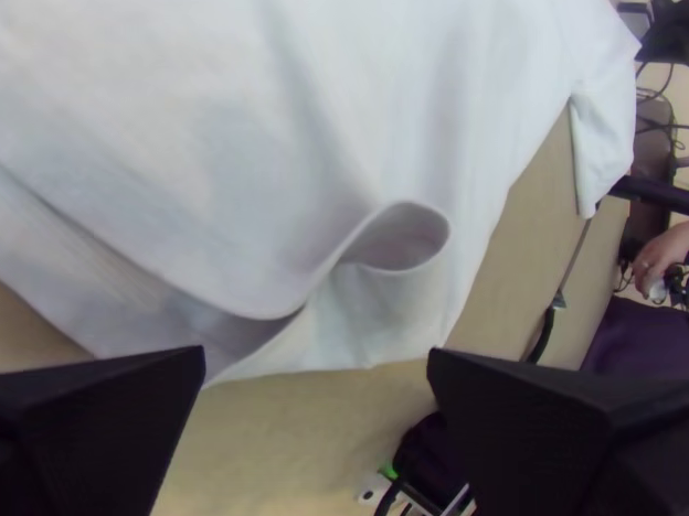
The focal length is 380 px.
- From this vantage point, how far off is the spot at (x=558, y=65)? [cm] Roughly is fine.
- Looks like 22 cm.
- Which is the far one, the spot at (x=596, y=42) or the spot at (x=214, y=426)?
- I think the spot at (x=596, y=42).
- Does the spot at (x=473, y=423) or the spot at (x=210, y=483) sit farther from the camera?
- The more distant is the spot at (x=210, y=483).
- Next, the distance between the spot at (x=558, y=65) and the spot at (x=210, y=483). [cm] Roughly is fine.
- About 34 cm.
